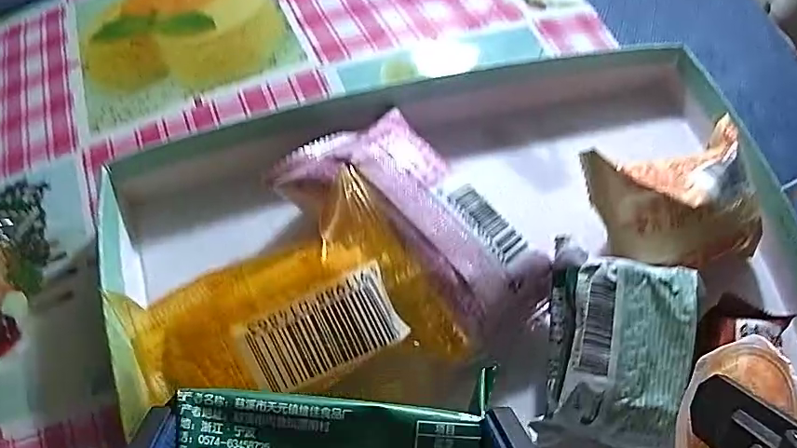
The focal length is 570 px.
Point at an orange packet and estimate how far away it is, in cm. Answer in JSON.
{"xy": [292, 322], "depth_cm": 15.9}
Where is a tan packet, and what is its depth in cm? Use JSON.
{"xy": [674, 201], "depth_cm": 18.7}
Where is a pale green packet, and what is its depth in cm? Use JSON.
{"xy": [628, 350], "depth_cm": 17.3}
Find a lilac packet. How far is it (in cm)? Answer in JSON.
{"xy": [423, 210], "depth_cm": 19.3}
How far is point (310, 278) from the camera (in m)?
0.163
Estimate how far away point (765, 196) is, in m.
0.217
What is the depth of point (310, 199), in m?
0.213
